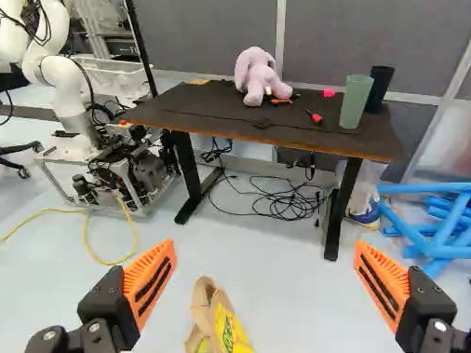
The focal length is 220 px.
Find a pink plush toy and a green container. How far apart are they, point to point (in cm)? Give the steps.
Pink plush toy: at (255, 76), depth ≈ 100.6 cm
Green container: at (359, 84), depth ≈ 74.9 cm
Difference across the image ≈ 39.9 cm
Depth difference = 100.6 − 74.9 = 25.7 cm
Total distance = √(difference across the image² + depth difference²) = √(39.9² + 25.7²) = 47.5 cm
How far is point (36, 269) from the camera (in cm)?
108.9
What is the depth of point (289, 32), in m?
1.096
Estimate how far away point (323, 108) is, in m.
1.008
